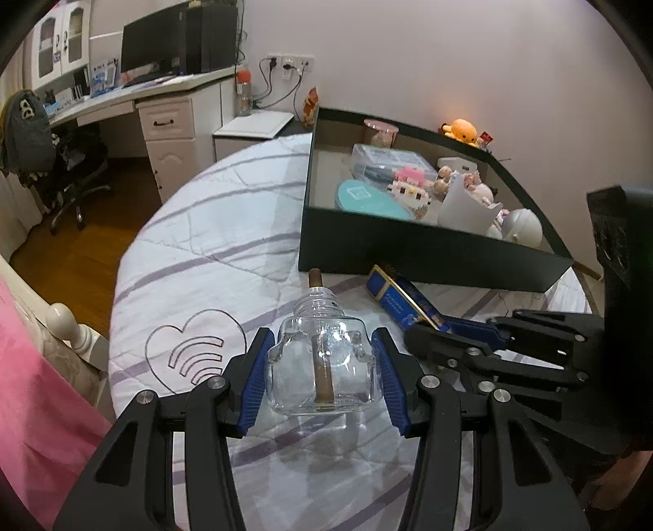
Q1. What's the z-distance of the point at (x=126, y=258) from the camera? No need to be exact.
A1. 16 centimeters.

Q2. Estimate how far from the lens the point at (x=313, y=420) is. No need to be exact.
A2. 11 centimeters.

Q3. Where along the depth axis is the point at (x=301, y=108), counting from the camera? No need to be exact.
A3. 117 centimeters.

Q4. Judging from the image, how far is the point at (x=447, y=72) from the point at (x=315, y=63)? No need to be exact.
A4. 69 centimeters.

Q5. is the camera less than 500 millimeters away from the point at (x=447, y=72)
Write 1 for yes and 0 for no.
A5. 0

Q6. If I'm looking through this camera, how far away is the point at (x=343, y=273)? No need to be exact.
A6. 18 centimeters.

